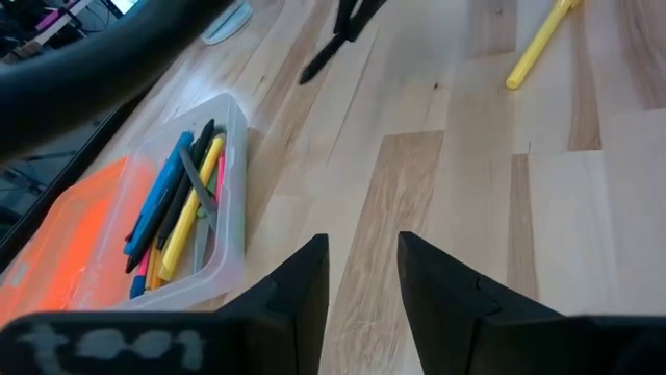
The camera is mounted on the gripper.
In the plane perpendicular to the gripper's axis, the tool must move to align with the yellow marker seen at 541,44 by 13.7 centimetres right and 7.3 centimetres up.
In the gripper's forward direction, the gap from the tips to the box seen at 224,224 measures 11.5 centimetres.
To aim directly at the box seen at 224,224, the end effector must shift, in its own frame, down.
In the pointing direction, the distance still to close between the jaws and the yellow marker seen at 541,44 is 16.4 centimetres.
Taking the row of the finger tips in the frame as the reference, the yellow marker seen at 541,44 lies above it.
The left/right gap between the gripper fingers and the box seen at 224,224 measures 8.8 centimetres left.
